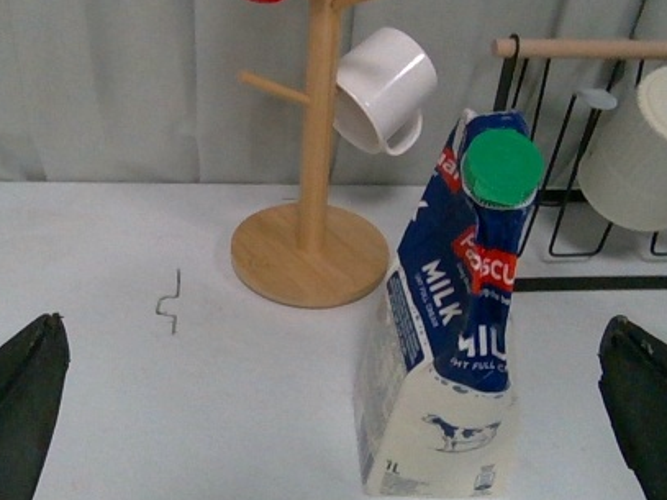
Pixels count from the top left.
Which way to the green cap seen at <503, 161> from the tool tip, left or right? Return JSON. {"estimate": "right"}
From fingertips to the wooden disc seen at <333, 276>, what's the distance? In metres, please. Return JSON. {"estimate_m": 0.398}
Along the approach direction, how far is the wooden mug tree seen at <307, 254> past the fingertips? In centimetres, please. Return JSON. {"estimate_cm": 34.0}
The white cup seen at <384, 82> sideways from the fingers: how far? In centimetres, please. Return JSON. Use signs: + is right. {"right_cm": 7.7}
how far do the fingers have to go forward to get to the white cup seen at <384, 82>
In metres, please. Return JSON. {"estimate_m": 0.351}
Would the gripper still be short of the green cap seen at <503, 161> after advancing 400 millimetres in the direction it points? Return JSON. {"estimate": false}
